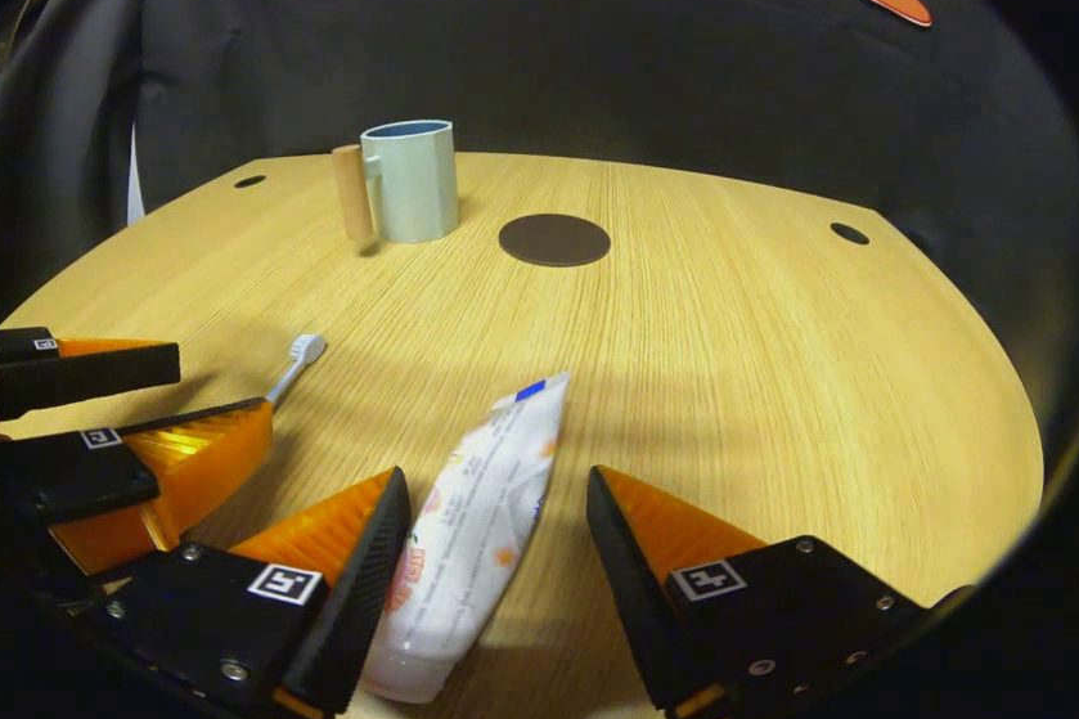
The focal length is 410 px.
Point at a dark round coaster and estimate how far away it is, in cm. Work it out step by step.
Location: (547, 239)
Endpoints: (499, 240), (610, 240)
Apparent size = 610 − 499 = 111 px
True size ≈ 8.9 cm
Distance from the camera = focal length × true size ÷ apparent size = 410 × 8.9 ÷ 111 = 32.9 cm
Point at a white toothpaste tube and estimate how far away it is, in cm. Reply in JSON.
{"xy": [472, 529], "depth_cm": 11.6}
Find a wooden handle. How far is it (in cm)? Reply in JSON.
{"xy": [347, 156], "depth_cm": 25.6}
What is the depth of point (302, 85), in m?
0.523
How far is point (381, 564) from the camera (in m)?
0.092
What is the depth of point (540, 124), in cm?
49.6
